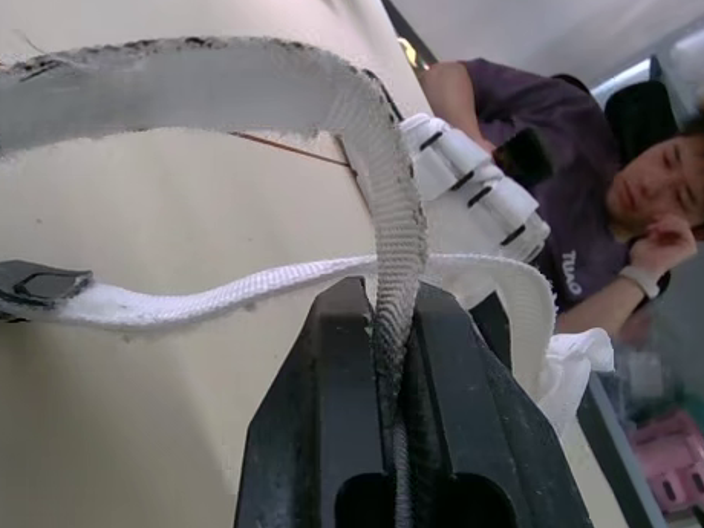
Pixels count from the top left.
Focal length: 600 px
Is point (181, 446) nearer the camera than point (221, 104) is? True or false? False
Which of point (72, 311) and point (550, 479) is at the front, depth-wise? Point (550, 479)
Ranking point (2, 265) and point (398, 464) by distance from the camera, which comes out farther? Point (2, 265)
Under 12 cm from the camera, point (383, 291)? True or false? True
